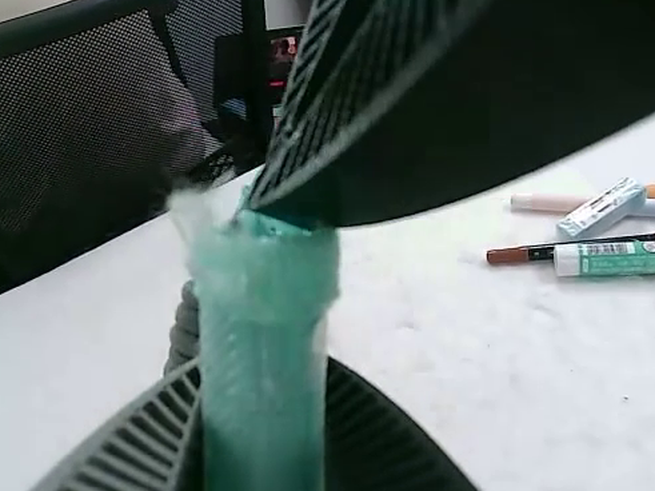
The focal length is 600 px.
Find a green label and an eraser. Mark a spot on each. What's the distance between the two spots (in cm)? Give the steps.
Green label: at (630, 258), depth ≈ 35.7 cm
Eraser: at (624, 198), depth ≈ 39.2 cm
Offset in the image plane ≈ 4.2 cm
Depth offset = 39.2 - 35.7 = 3.5 cm
Total distance = √(offset in the image plane² + depth offset²) = √(4.2² + 3.5²) = 5.5 cm
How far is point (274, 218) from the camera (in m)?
0.100
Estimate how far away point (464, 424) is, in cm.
31.6
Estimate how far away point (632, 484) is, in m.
0.270
